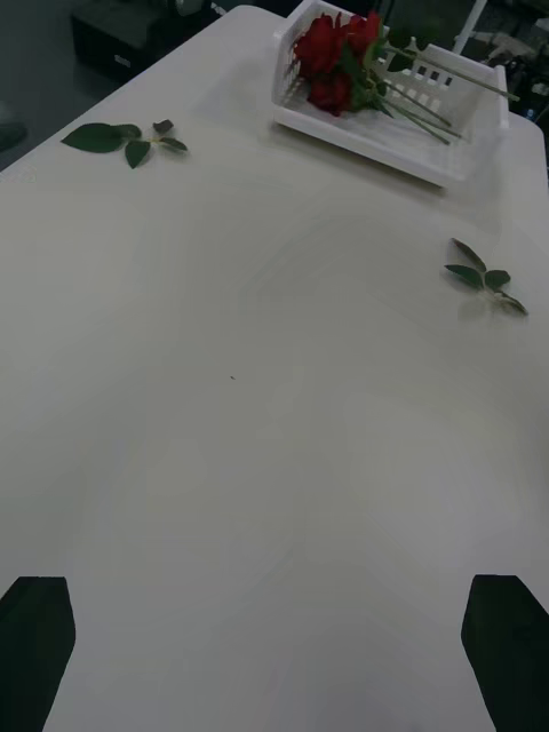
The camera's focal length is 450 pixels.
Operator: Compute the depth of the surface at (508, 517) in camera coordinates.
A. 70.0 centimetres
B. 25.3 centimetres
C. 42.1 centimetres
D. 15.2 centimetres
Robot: C
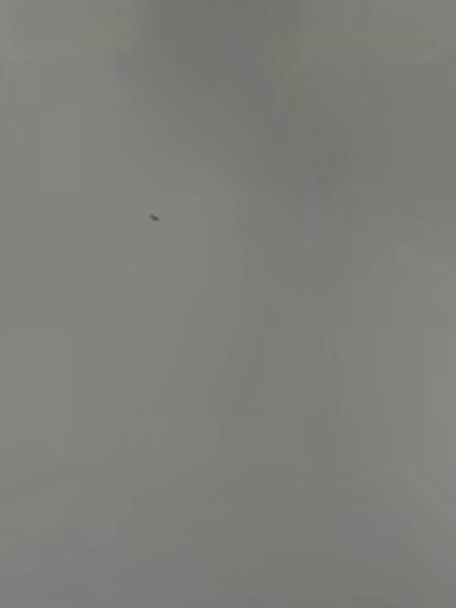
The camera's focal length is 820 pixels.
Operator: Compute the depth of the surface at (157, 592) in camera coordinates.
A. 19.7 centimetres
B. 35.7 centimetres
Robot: B
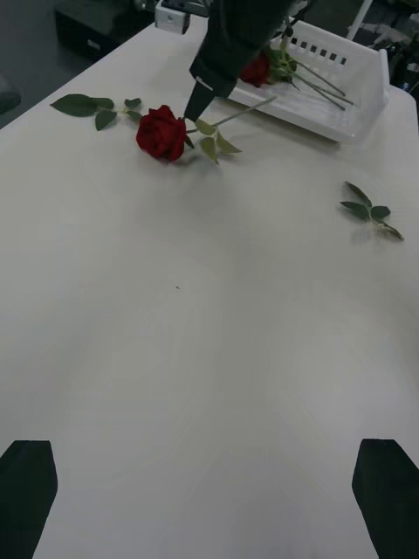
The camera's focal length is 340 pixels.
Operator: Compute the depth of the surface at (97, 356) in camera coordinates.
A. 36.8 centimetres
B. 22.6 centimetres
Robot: A
